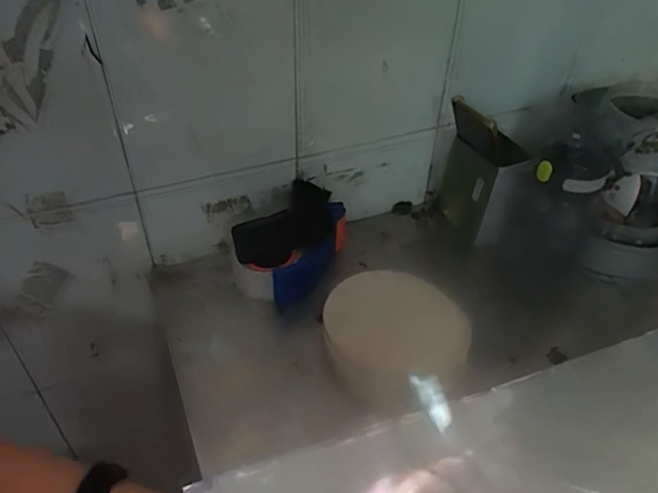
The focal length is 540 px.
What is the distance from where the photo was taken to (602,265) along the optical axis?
2.347 feet

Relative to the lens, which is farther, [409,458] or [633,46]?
[633,46]

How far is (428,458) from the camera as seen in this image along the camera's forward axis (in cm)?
51.2

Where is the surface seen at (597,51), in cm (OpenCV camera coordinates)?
(37.3, -27.3, 78.7)

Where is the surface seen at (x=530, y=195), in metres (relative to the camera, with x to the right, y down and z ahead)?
(0.224, -0.057, 0.623)

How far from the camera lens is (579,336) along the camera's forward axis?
69.0cm

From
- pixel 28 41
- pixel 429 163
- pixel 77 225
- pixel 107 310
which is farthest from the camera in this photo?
pixel 429 163

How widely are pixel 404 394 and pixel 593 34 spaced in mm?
566

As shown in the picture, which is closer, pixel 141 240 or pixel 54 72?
pixel 54 72

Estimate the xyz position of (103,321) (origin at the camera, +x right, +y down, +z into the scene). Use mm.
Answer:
(-302, 101, 707)

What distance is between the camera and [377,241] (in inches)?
29.64

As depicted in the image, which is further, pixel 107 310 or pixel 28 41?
pixel 107 310

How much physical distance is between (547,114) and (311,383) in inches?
20.13

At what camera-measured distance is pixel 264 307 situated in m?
0.64

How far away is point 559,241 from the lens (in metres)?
0.65

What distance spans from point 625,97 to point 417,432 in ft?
1.62

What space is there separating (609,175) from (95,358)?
2.228ft

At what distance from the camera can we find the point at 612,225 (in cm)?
68.9

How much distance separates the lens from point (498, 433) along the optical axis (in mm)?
534

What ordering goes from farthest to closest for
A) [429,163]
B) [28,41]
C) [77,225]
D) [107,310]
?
[429,163] → [107,310] → [77,225] → [28,41]

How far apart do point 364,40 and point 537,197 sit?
0.867ft

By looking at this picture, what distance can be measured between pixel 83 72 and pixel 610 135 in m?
0.57

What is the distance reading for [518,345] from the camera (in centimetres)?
69.6
